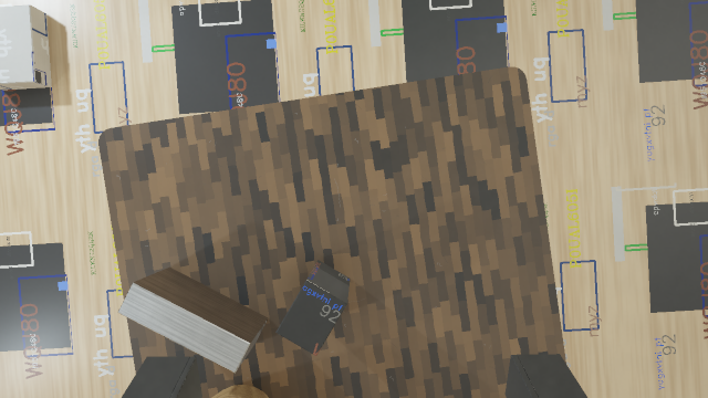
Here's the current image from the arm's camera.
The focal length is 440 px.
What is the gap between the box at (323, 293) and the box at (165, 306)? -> 28 millimeters.
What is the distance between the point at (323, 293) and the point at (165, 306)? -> 125 millimeters.
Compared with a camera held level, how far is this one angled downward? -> 88 deg.
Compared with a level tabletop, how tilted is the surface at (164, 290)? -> 90 deg.
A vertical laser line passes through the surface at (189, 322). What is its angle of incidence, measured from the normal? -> 0 deg.
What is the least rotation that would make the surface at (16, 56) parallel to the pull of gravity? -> 90 deg.
